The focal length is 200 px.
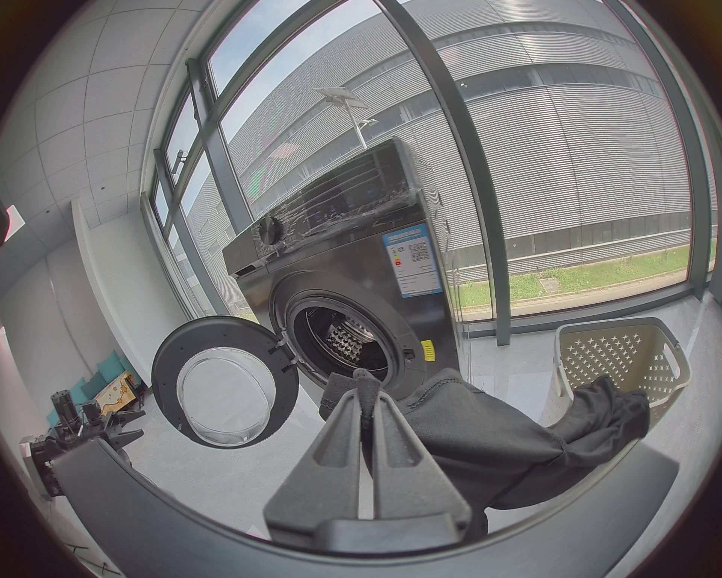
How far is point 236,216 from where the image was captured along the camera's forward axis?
1253 millimetres

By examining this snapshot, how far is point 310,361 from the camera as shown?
585 mm

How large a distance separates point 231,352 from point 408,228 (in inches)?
21.61

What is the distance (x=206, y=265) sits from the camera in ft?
7.054

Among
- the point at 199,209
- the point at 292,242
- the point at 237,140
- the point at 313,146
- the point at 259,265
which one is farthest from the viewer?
the point at 199,209

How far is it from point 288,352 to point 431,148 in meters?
0.967

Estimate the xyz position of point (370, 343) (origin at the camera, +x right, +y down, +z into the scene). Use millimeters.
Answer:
(34, 190, 675)

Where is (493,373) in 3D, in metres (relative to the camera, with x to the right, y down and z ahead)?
(0.575, 0.363, 0.708)

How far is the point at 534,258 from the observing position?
27.65 inches

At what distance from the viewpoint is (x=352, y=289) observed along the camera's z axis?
37.1cm

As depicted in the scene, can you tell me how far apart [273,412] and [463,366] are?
0.587 m

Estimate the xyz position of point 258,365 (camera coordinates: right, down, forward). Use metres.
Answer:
(-0.305, 0.226, 0.517)

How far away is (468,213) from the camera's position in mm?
748

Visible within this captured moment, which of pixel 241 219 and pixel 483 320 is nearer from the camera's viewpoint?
pixel 483 320

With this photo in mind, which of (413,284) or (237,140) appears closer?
(413,284)

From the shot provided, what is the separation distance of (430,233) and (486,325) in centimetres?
90.0

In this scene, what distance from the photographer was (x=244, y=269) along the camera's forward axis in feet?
1.620

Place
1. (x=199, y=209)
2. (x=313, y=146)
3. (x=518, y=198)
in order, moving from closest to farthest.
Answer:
1. (x=518, y=198)
2. (x=313, y=146)
3. (x=199, y=209)

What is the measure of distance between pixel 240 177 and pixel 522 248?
1.856 metres

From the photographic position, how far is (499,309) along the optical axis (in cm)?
74.6

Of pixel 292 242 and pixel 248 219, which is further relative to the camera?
pixel 248 219

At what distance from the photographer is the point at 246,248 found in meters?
0.452

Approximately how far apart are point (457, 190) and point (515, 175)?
0.843 ft
